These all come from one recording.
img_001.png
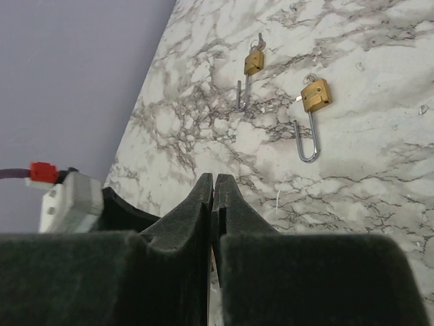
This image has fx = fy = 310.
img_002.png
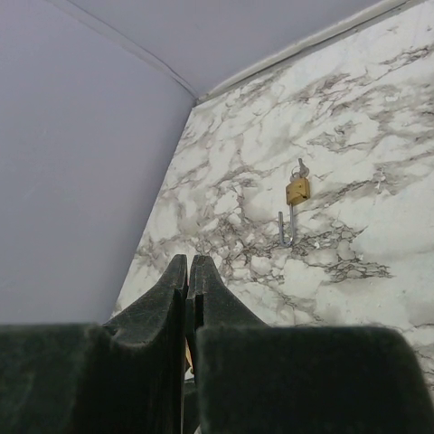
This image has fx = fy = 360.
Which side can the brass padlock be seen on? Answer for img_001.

right

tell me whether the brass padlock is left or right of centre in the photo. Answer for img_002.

right

